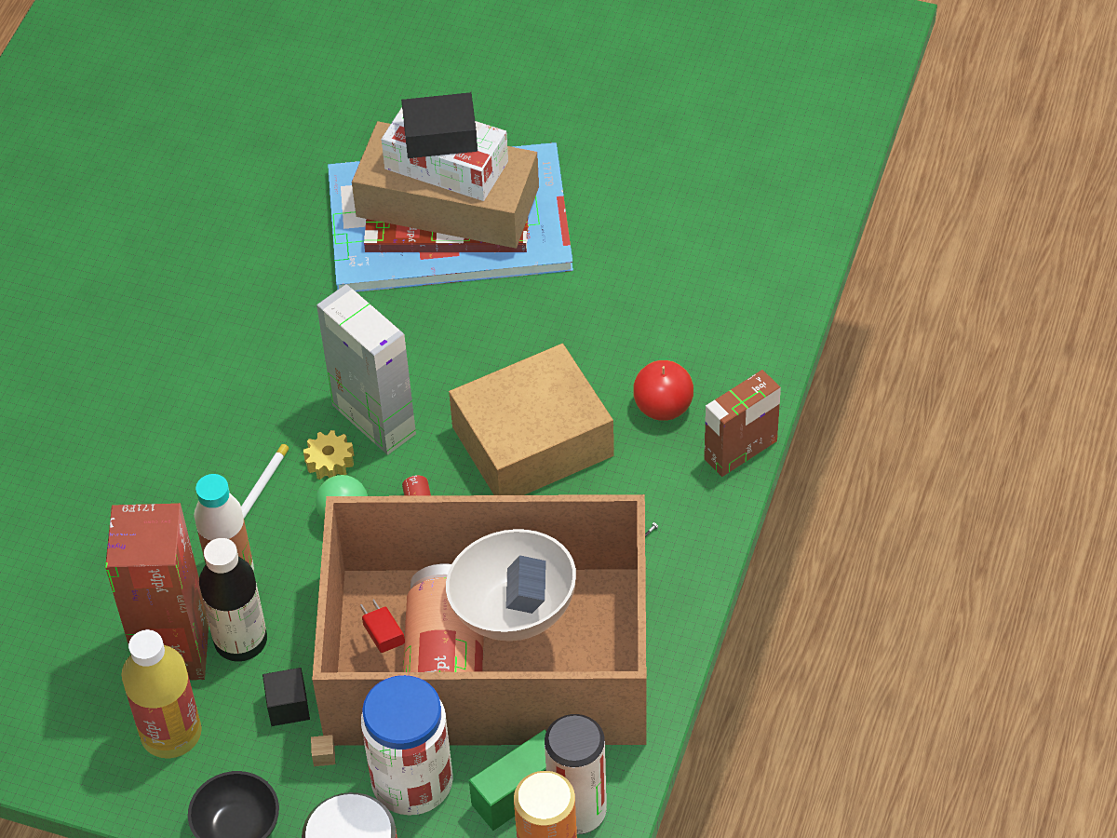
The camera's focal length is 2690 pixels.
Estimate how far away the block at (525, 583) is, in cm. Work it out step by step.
Physical size ≈ 5.0 cm
Opposite edges: (525, 557), (525, 611)
Size in pixels = 611 − 557 = 54 px
Depth = focal length × physical size / size in pixels = 2690 × 5.0 / 54 = 249.1 cm
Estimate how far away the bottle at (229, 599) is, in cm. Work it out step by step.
Physical size ≈ 5.1 cm
Opposite edges: (204, 605), (258, 593)
Size in pixels = √((258 − 204)² + (605 − 593)²) = 55 px
Depth = focal length × physical size / size in pixels = 2690 × 5.1 / 55 = 249.4 cm
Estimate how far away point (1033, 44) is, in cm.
395.5
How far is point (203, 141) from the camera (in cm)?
296.5
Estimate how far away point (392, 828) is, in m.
2.418
